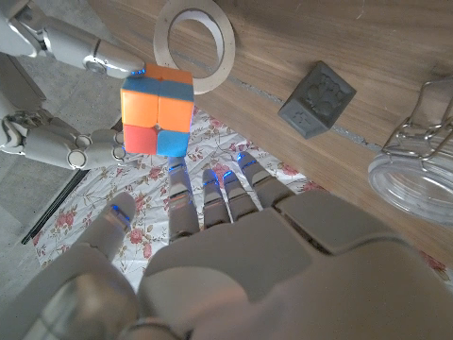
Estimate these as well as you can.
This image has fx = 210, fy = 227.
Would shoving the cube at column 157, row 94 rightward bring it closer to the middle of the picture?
yes
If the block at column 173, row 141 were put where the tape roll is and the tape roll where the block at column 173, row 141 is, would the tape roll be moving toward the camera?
yes
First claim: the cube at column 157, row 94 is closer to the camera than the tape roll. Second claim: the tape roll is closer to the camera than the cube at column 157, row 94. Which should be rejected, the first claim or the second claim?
the second claim
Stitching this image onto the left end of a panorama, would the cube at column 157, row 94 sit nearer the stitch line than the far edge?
no
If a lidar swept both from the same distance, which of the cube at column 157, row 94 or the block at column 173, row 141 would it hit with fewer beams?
the block
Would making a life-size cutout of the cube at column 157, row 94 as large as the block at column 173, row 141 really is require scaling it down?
yes
